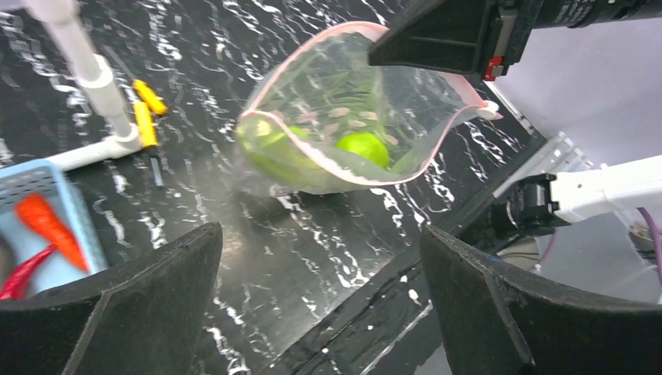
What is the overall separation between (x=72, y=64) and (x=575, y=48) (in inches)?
30.96

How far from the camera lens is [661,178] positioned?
392 millimetres

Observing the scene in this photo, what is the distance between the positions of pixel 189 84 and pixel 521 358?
24.29 inches

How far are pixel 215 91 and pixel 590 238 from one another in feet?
2.555

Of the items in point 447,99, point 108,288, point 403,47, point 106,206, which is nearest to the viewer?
point 108,288

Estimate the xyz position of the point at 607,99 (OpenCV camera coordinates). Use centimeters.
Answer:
(53.4, -17.2, 62.9)

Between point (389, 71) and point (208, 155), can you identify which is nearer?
point (389, 71)

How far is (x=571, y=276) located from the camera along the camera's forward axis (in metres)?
0.632

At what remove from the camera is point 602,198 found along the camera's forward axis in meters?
0.437

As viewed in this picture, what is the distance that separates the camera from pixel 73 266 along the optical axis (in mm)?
444

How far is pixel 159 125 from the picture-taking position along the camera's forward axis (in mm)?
543

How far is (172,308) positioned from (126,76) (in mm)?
585

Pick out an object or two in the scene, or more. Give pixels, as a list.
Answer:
- green apple (363, 146)

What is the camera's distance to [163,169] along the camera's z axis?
1.715 feet

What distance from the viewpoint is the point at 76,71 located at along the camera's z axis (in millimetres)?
343

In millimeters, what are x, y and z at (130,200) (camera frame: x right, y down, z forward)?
(-288, 14, 497)

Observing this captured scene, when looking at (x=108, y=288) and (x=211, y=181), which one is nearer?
(x=108, y=288)

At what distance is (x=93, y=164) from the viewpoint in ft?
1.642
